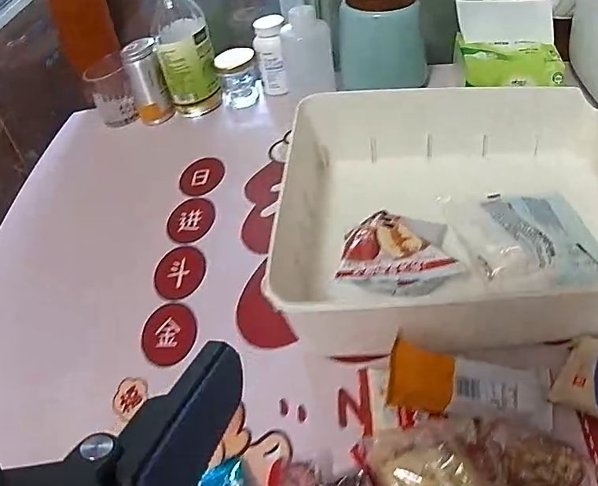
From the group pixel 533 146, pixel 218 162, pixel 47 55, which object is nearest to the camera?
pixel 533 146

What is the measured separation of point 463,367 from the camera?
12.02 inches

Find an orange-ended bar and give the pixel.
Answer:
[455, 389]

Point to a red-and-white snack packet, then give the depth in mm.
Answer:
(397, 255), 359 mm

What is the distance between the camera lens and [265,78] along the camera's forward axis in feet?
2.000

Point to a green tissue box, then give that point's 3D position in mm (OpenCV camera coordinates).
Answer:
[509,55], at (243, -225, 504)

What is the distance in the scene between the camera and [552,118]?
43.6 cm

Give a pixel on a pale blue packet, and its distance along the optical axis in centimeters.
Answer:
(541, 228), 36.1 centimeters

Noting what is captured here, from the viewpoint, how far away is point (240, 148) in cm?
56.8

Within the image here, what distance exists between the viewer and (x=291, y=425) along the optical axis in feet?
1.122

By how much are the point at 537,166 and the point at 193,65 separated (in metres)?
0.429

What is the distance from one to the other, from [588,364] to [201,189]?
1.380 feet

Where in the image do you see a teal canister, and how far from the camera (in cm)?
(382, 32), 51.1 cm

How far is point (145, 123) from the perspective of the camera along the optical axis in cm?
64.5

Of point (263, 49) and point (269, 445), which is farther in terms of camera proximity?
point (263, 49)

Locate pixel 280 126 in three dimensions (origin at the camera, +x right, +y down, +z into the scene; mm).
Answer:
(-25, -141, 584)

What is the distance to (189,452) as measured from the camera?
90 millimetres

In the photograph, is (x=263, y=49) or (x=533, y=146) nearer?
(x=533, y=146)

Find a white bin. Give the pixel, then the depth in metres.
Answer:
(574,313), 0.296 metres

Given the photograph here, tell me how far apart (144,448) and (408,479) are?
9.45 inches

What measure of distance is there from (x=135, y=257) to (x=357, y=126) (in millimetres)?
265

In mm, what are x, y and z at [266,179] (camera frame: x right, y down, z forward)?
(-36, -68, 523)

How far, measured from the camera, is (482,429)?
11.74 inches
